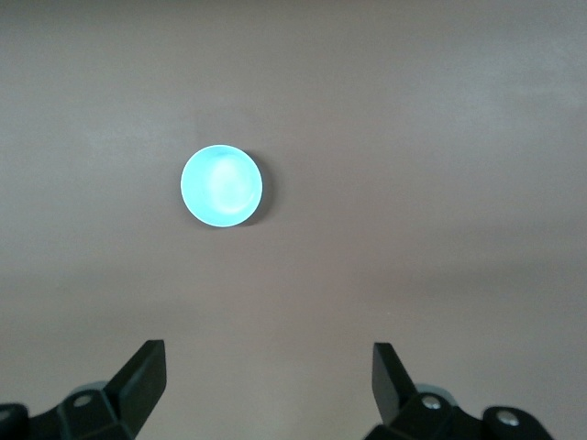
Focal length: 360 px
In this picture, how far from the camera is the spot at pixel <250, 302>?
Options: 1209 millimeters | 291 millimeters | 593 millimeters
593 millimeters
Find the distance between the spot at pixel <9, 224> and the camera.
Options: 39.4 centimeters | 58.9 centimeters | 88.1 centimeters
58.9 centimeters
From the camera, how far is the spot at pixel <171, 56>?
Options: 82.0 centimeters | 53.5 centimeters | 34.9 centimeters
53.5 centimeters
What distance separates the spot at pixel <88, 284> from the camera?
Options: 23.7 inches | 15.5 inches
23.7 inches
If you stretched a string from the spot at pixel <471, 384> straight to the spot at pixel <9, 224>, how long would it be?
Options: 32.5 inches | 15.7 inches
32.5 inches
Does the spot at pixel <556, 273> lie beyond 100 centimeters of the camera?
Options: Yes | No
No
